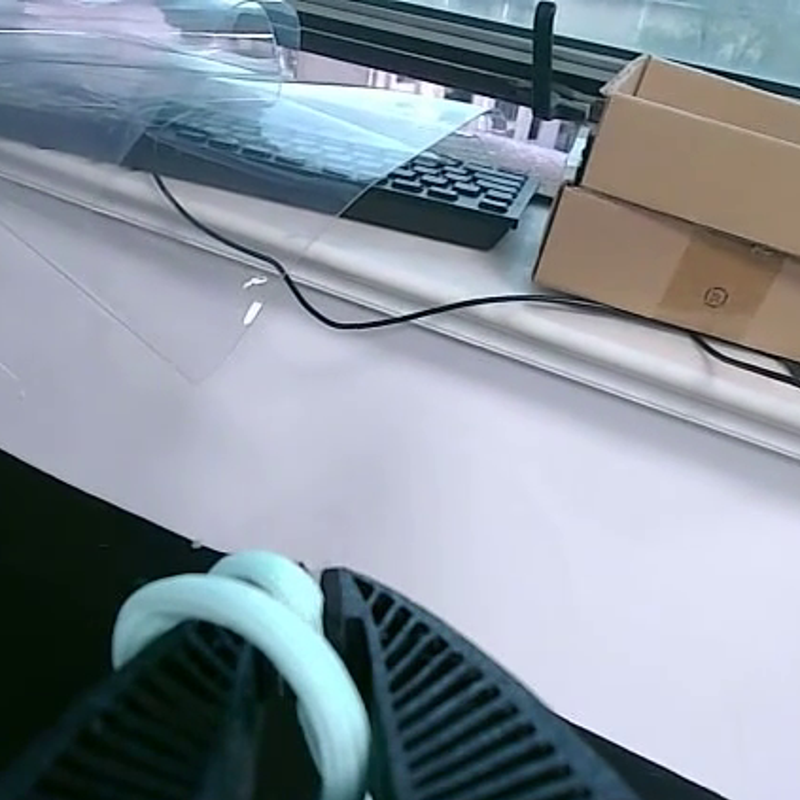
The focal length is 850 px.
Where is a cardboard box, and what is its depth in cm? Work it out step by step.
Position in the image: (636, 260)
Endpoints: (735, 341), (761, 248)
Size in pixels = sqrt((761 - 735)**2 + (341 - 248)**2) = 97 px
Physical size ~ 4.2 cm
Depth = focal length * physical size / size in pixels = 850 * 4.2 / 97 = 36.8 cm
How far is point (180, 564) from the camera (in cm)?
60.4
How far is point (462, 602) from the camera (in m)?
0.527
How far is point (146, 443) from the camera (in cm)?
56.9
